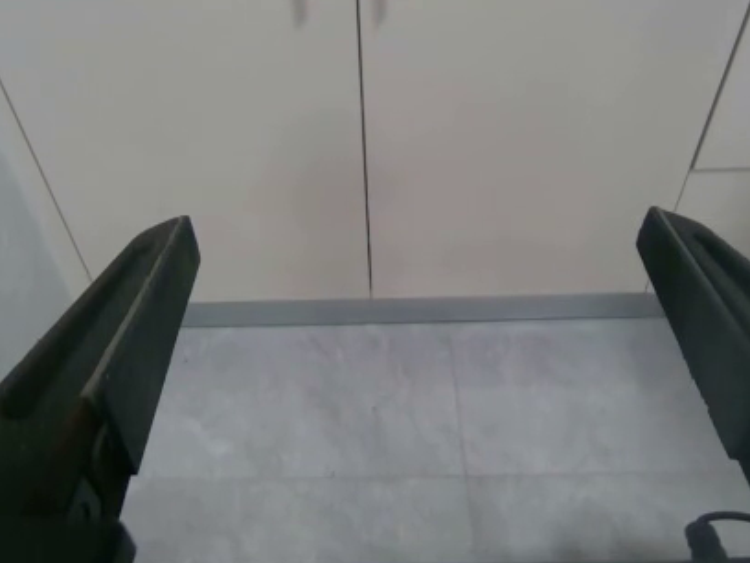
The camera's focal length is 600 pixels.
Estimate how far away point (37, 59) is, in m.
0.627
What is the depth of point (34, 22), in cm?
60.1
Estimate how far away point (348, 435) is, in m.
0.831
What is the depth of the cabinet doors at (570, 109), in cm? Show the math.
True size ≈ 39.7 cm
Endpoints: (364, 109), (712, 109)
Apparent size = 712 − 364 = 348 px
Depth = focal length × true size / apparent size = 600 × 39.7 / 348 = 68.4 cm
